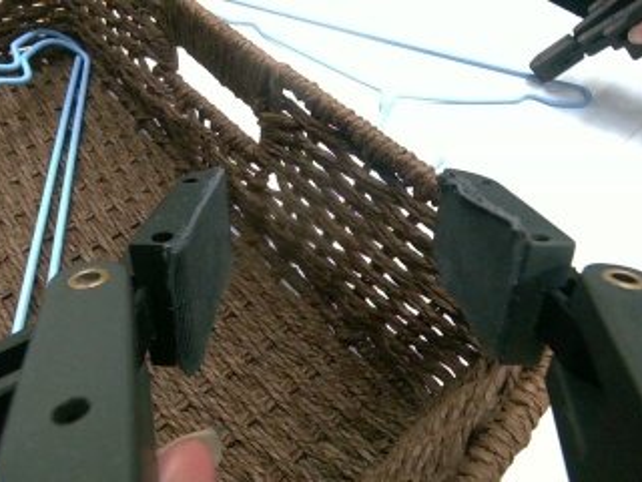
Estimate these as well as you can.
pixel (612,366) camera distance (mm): 63
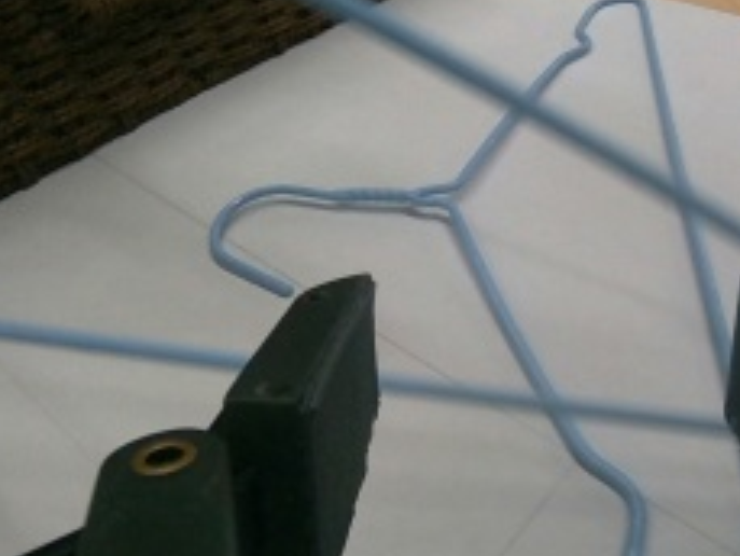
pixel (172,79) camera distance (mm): 388
